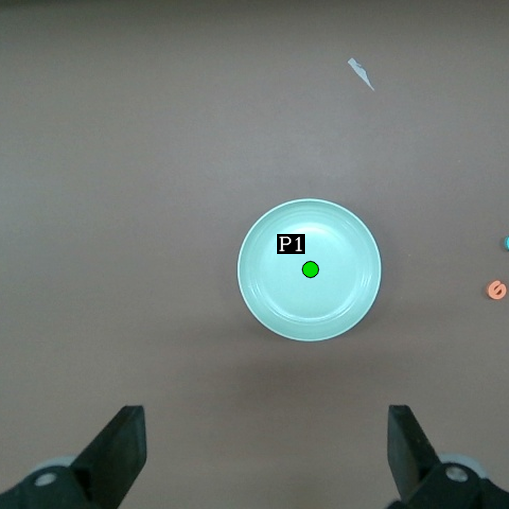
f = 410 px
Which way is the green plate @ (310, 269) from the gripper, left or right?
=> Right
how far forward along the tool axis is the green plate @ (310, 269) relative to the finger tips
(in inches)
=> 16.5 inches
